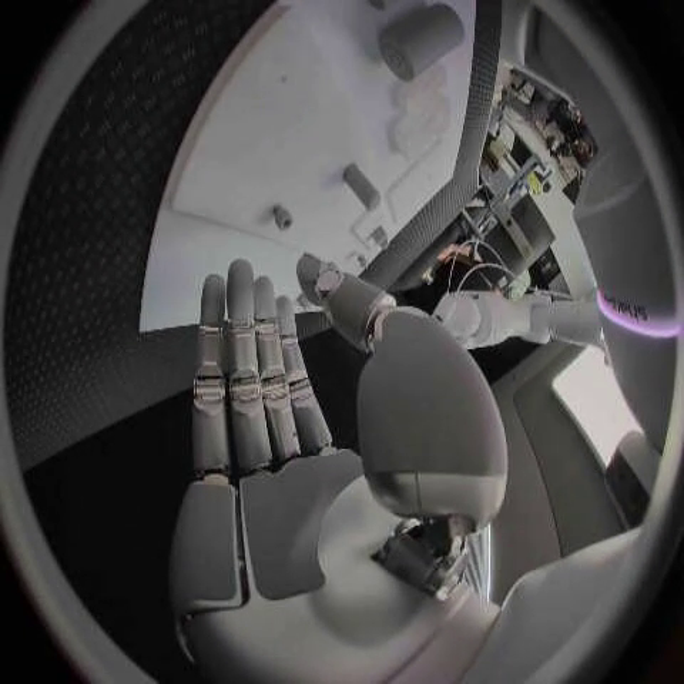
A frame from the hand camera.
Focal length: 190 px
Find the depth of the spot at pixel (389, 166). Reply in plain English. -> Roughly 7.5 inches from the viewpoint.
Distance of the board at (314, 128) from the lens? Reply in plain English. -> It's about 4.1 inches away.
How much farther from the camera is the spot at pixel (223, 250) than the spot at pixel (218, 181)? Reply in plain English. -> By about 1.9 inches.
